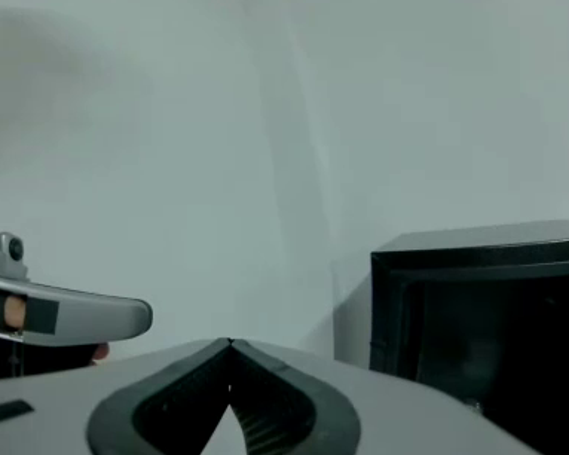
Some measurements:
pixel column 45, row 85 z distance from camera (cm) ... 21.0
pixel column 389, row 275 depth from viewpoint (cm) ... 25.4
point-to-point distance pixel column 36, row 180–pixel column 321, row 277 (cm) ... 66.2
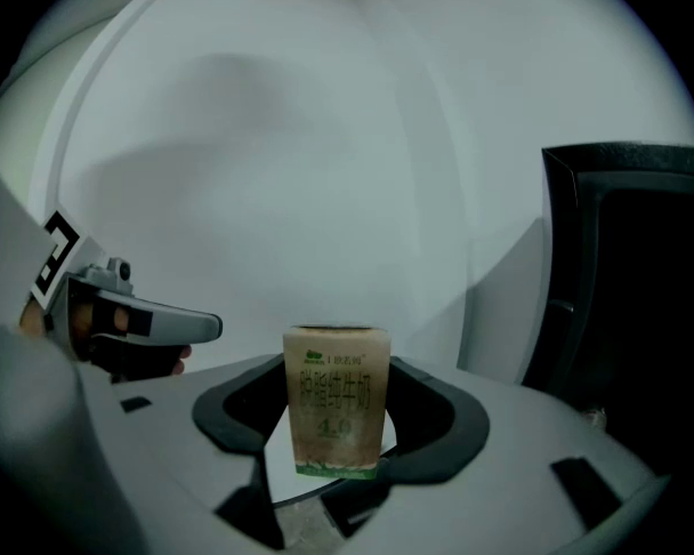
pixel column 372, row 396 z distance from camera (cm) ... 7.5
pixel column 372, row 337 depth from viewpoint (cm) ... 7.9
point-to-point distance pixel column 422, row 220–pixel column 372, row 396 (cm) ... 50.0
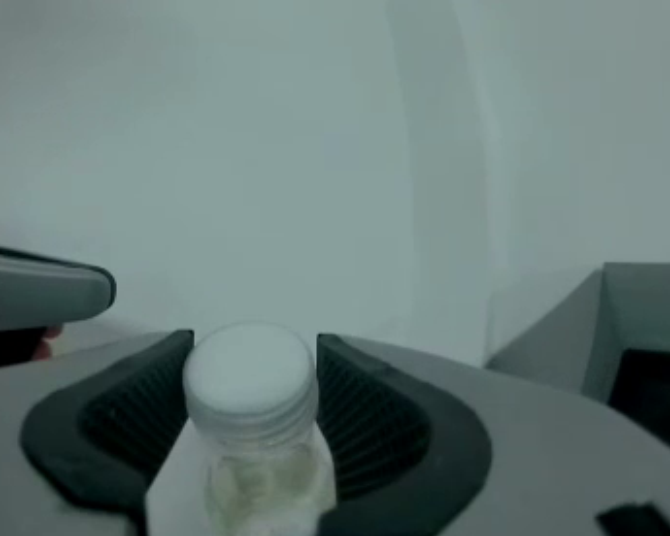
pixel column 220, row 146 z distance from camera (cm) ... 29.8
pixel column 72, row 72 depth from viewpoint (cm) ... 16.5
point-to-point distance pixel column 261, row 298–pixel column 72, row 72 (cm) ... 33.7
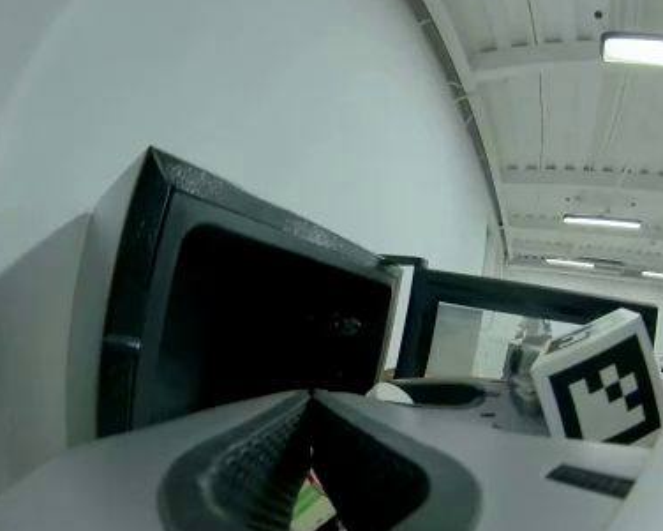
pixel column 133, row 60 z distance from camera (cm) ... 33.1
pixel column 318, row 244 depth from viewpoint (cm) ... 25.1
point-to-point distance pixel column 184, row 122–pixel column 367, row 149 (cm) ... 68.8
